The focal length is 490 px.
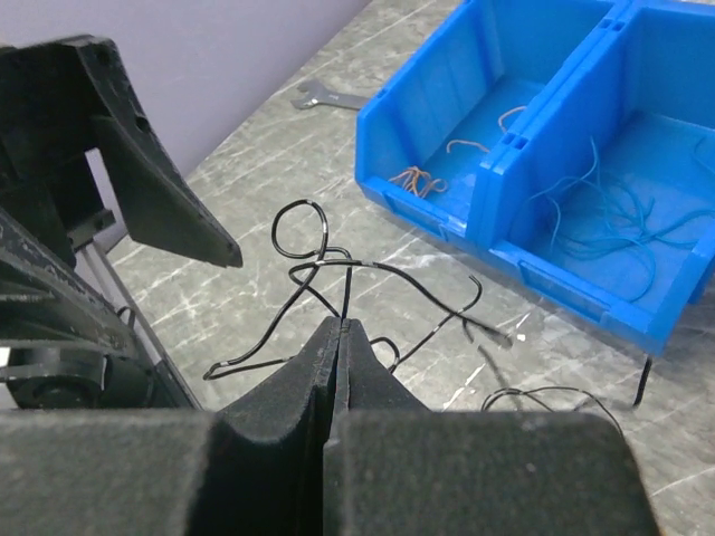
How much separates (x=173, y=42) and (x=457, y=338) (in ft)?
1.750

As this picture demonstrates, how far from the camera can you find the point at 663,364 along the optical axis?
35.7 centimetres

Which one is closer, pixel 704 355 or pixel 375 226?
pixel 704 355

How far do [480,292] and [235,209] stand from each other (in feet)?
1.121

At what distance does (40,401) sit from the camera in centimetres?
40.2

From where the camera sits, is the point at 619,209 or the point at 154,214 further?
the point at 619,209

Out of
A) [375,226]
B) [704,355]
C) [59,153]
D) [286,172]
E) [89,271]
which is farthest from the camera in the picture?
[89,271]

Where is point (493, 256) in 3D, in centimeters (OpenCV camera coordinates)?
(11.2, -1.0, 40.0)

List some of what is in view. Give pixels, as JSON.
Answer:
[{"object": "black wire", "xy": [416, 280]}]

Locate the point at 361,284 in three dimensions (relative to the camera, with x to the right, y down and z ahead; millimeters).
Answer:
(4, 16, 494)

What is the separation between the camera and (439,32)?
46.6cm

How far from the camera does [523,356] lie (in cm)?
39.9

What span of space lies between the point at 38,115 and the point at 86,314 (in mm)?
97

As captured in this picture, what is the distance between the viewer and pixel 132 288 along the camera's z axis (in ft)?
2.053

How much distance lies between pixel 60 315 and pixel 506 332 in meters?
0.334

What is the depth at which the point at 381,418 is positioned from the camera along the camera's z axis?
33 mm

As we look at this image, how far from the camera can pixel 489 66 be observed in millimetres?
535

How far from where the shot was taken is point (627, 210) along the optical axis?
0.423m
